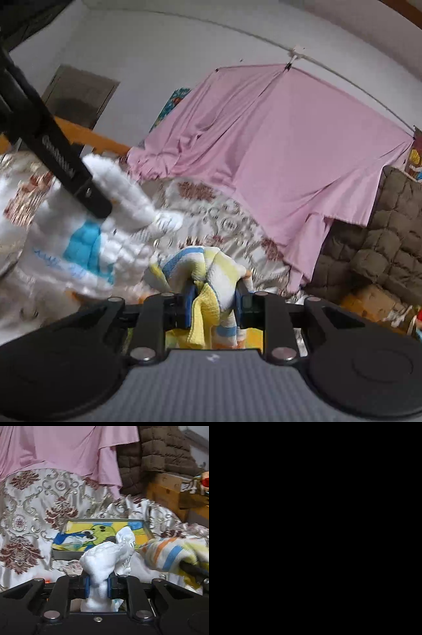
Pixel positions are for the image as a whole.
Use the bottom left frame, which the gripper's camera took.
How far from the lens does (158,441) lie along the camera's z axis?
728 mm

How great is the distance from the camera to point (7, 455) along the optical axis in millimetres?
852

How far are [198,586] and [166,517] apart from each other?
0.55m

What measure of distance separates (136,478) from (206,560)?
0.81 m

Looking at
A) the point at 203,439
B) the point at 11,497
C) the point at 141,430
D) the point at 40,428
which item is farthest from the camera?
the point at 203,439

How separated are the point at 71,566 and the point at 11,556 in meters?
0.20

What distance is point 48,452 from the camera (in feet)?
3.13

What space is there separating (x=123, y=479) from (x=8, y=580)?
804 millimetres

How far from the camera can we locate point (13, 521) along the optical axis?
570 millimetres

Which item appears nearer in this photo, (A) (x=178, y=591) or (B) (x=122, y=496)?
(A) (x=178, y=591)

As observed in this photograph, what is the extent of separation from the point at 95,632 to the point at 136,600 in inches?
1.17

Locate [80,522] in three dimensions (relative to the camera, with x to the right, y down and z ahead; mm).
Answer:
(-109, -37, 702)

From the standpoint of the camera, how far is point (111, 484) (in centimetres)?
89.8

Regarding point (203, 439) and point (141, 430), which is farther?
point (203, 439)

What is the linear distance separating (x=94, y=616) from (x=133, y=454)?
3.186 feet

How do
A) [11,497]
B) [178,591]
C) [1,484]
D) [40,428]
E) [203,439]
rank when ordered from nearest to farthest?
1. [178,591]
2. [11,497]
3. [1,484]
4. [40,428]
5. [203,439]

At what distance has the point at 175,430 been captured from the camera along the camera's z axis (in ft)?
2.80

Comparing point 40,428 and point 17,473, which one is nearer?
point 17,473

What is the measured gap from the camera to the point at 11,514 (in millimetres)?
579

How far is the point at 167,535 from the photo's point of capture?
0.58 metres

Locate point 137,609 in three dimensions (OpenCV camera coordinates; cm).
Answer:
(1.5, 3.5, 6.3)

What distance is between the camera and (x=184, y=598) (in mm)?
75

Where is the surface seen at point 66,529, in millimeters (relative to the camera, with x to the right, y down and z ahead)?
(-162, -5, 652)
